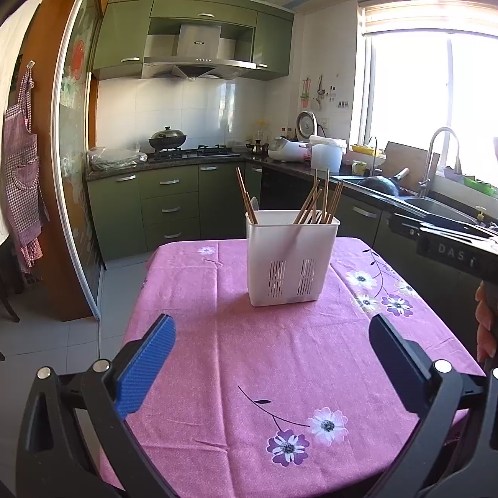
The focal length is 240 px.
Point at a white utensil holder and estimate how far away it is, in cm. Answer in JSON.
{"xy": [288, 256], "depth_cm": 36.9}
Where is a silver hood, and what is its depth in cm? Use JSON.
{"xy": [196, 59], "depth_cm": 129.7}
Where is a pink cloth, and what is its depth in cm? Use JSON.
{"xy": [305, 358], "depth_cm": 31.7}
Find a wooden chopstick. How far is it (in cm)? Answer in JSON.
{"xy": [296, 220], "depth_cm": 35.3}
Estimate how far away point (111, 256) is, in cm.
158.8
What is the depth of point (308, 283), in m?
0.409
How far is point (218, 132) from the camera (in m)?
2.100
